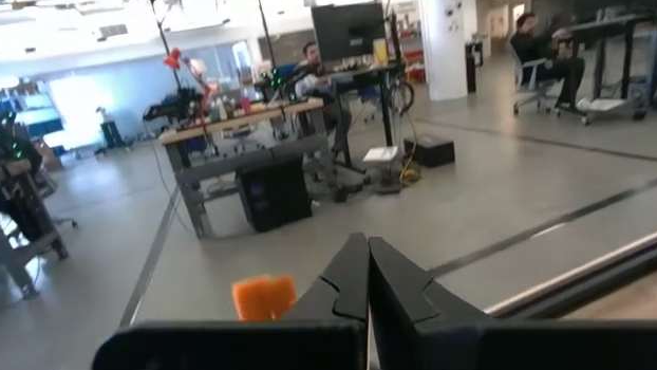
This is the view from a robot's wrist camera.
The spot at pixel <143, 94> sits 15.7 feet from the camera.
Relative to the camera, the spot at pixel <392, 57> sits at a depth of 9.6 feet.
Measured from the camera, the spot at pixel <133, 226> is 10.5 feet away.
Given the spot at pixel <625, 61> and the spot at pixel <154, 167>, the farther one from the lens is the spot at pixel <154, 167>.
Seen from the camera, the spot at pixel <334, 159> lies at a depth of 10.9 feet.
